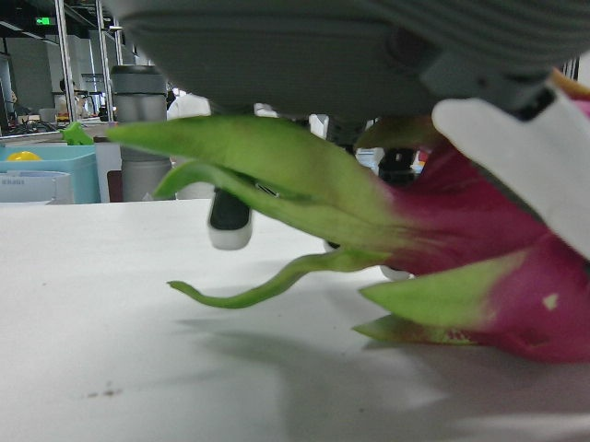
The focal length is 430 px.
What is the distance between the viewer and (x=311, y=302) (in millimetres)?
219

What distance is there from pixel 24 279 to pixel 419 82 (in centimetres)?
25.4

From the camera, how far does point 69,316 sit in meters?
0.207

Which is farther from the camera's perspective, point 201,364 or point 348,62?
point 201,364

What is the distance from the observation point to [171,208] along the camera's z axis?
1.358 ft

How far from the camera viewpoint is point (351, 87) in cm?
9.2

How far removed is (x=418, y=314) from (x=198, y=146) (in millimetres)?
83

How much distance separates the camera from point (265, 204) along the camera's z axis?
139mm

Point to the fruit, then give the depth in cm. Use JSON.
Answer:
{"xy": [478, 249], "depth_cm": 13.4}

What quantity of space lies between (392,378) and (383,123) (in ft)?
0.306

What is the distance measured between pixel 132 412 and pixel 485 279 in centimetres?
12.1

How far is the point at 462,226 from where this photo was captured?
0.133 metres

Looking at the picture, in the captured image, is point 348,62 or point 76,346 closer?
point 348,62

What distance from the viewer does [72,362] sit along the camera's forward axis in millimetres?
170

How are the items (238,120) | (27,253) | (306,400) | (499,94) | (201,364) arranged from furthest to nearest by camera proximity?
1. (27,253)
2. (201,364)
3. (306,400)
4. (238,120)
5. (499,94)

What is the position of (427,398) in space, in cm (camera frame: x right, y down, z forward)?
(4.5, 6.2, 14.8)

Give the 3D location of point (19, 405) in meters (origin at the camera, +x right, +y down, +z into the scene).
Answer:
(-0.095, 0.064, 0.145)

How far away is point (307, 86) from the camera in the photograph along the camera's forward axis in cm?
9.2
